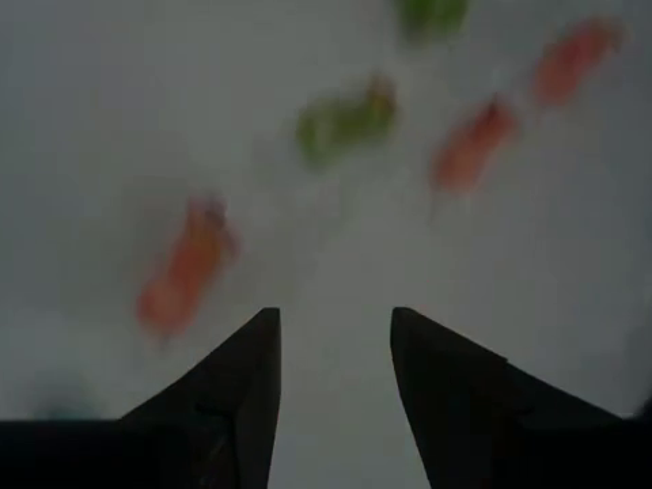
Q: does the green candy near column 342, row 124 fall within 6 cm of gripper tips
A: no
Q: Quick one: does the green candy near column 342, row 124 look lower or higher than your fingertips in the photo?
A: higher
